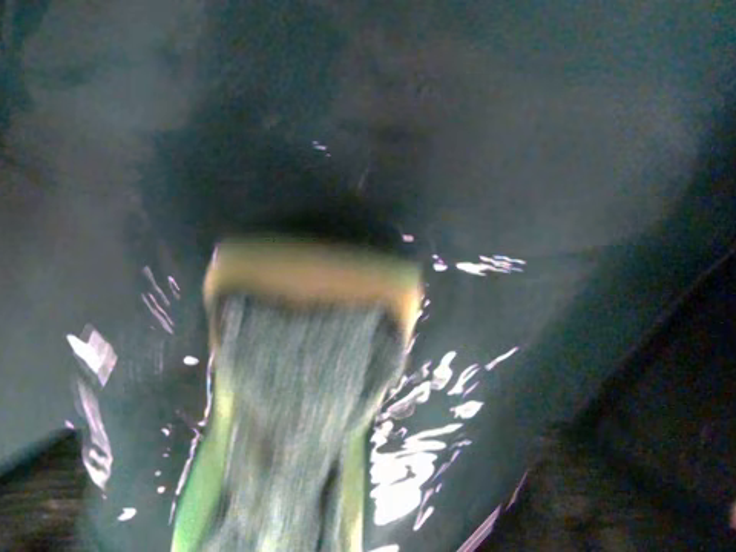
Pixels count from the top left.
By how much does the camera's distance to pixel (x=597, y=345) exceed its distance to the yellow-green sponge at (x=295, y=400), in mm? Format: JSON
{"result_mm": 42}
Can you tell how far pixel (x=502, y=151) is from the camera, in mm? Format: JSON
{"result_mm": 114}
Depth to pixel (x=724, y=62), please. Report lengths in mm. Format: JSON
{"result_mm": 114}
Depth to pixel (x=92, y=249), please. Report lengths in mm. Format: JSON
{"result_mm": 107}
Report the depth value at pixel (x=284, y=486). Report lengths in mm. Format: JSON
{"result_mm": 103}
